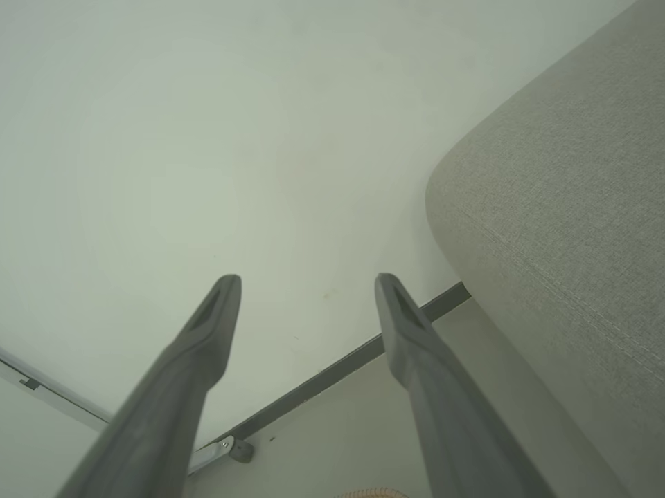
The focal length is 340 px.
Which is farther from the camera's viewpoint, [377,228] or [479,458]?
[377,228]

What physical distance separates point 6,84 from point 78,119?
0.103m

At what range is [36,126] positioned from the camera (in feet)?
1.603

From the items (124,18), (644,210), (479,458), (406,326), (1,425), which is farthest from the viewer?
(1,425)

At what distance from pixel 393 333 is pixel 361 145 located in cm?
49.5

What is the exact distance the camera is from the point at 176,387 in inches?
2.62

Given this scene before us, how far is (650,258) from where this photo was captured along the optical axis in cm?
20.4

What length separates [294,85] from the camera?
501 mm

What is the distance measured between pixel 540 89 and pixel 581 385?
1.135 feet

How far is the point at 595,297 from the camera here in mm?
223

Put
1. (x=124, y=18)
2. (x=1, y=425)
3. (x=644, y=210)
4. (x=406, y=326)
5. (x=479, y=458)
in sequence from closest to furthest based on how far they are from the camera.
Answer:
(x=479, y=458), (x=406, y=326), (x=644, y=210), (x=124, y=18), (x=1, y=425)

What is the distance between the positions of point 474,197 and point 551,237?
119mm

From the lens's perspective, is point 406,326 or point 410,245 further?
point 410,245

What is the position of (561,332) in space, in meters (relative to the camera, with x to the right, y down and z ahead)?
(0.171, 0.062, 0.250)

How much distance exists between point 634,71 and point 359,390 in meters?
0.655

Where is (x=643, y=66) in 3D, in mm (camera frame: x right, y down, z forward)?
(275, -163, 304)

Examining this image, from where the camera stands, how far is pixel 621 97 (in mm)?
298

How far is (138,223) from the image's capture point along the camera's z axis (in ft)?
1.873

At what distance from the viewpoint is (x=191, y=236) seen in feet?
1.932

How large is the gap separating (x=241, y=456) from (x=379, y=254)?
0.579m

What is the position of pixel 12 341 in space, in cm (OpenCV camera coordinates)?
(-67.5, 19.3, 65.4)

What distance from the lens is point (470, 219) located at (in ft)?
1.231

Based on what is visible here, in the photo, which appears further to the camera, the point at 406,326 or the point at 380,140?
the point at 380,140
